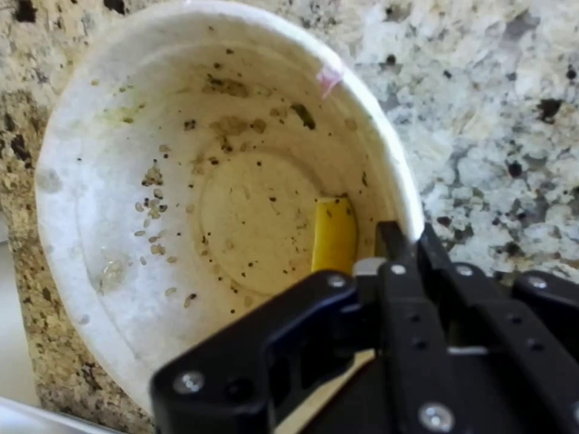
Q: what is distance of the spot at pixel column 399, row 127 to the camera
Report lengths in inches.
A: 8.3 inches.
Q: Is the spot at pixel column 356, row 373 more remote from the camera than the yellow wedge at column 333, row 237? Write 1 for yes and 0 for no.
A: 0
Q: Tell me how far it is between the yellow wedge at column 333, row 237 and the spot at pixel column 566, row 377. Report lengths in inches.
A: 5.6 inches.
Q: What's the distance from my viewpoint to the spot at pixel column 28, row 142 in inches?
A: 13.4 inches.
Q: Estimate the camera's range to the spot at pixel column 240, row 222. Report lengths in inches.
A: 9.9 inches.
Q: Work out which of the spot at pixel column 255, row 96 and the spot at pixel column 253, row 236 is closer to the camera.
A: The spot at pixel column 255, row 96.
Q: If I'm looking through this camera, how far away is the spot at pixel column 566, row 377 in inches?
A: 2.9 inches.
